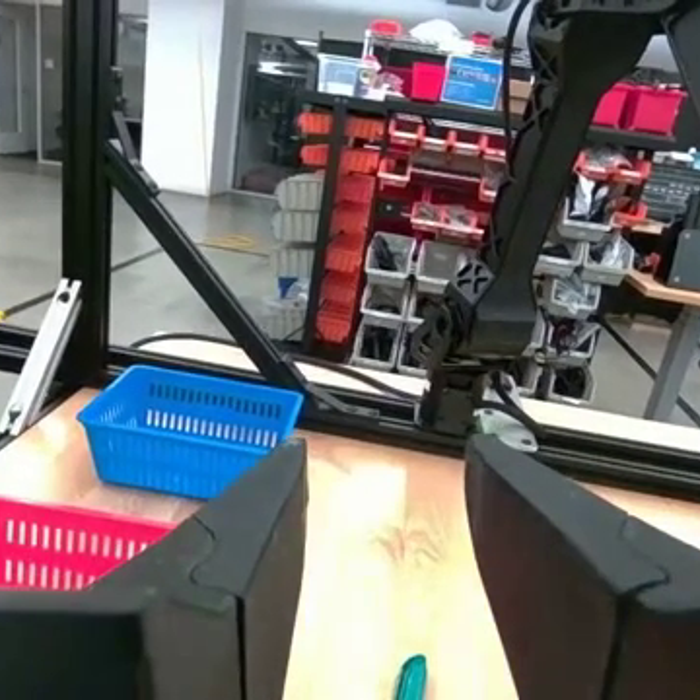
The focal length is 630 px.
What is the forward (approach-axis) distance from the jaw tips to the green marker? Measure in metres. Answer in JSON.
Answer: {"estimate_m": 0.157}
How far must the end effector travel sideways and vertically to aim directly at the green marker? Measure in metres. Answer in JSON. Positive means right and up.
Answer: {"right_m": 0.042, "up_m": -0.223}
